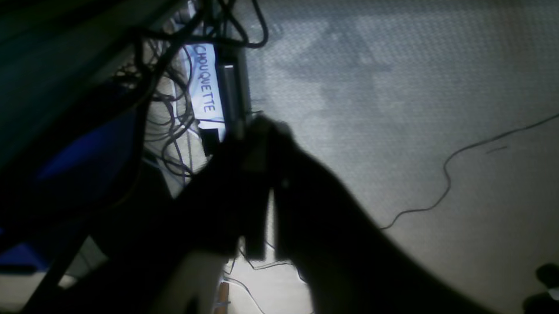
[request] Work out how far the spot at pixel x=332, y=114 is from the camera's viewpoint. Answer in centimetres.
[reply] 47.4 centimetres.
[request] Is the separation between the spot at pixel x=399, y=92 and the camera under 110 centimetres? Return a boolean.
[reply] True
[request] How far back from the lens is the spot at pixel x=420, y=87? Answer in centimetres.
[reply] 45.4 centimetres.
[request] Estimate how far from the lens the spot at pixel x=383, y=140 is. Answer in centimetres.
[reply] 49.5 centimetres.
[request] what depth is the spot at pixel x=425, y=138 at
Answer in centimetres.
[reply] 49.4 centimetres.
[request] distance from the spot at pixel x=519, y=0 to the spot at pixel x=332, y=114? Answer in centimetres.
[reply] 25.3 centimetres.
